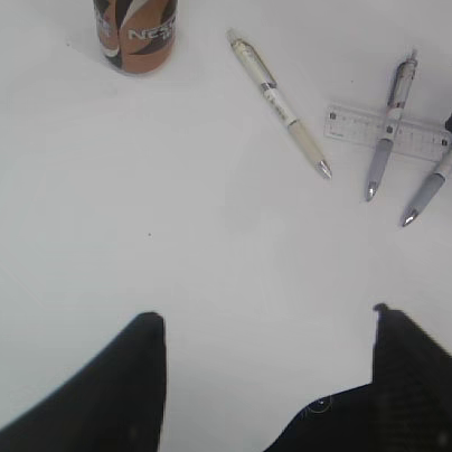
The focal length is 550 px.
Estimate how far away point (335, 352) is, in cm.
42.1
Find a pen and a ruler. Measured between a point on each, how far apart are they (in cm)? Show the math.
Pen: pixel (246, 55), depth: about 45.6 cm
Ruler: pixel (418, 140), depth: about 47.8 cm
Gap in the image plane: about 16.3 cm
Depth gap = 47.8 - 45.6 = 2.2 cm
Straight-line distance = sqrt(gap in the image plane^2 + depth gap^2) = sqrt(16.3^2 + 2.2^2) = 16.4 cm
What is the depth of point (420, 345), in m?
0.10
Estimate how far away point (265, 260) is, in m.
0.43
